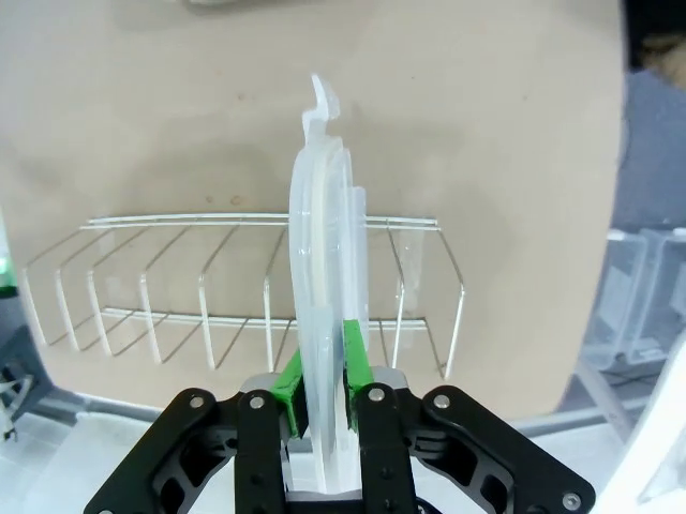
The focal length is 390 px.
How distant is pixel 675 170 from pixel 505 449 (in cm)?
162.1

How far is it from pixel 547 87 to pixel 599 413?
5.869 feet

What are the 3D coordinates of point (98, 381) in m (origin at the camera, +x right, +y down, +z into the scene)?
(-0.276, 0.131, 0.357)

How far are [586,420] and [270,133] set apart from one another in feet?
6.150

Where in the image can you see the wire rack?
[162, 288]

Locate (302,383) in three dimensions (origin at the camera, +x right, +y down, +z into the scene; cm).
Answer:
(-1.5, 4.0, 12.4)

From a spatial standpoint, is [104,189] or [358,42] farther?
[104,189]

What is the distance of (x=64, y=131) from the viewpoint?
27.3 cm

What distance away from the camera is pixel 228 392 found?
34.6 centimetres

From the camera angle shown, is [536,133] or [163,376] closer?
[536,133]

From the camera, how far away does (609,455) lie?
1.498 m

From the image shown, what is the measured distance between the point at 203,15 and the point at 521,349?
0.384 metres

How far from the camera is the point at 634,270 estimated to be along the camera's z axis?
3.979 ft

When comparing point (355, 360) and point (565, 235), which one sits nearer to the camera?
point (355, 360)

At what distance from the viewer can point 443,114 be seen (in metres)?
0.257

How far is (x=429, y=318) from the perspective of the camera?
0.306 m

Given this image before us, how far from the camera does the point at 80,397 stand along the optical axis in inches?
64.31

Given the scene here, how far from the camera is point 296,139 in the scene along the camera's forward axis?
0.887ft
